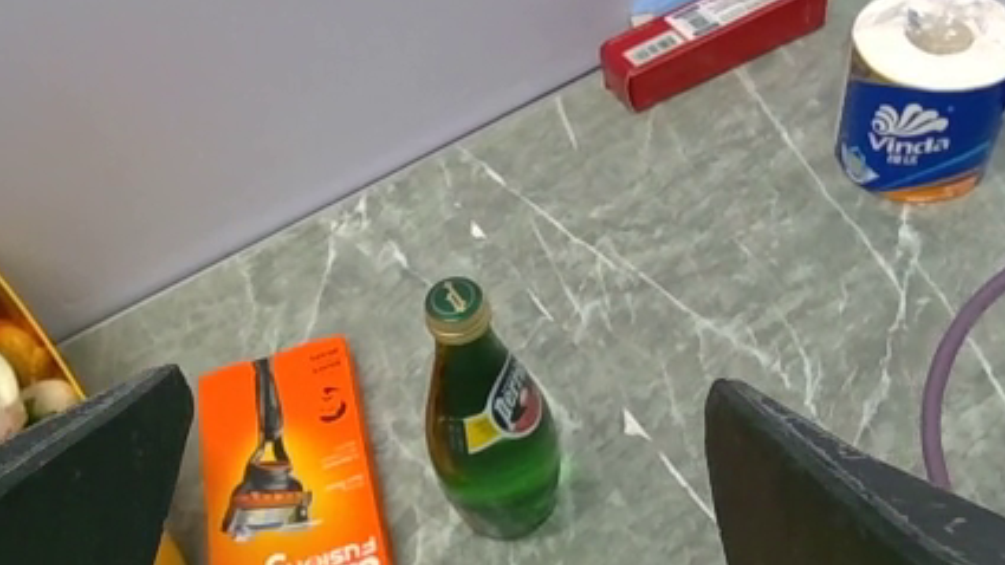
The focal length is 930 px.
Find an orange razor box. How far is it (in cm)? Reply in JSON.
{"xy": [301, 559], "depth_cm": 51.5}
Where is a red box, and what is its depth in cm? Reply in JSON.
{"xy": [762, 10], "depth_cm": 72.1}
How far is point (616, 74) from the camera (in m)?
0.725
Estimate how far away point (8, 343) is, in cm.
56.1
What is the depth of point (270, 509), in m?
0.537
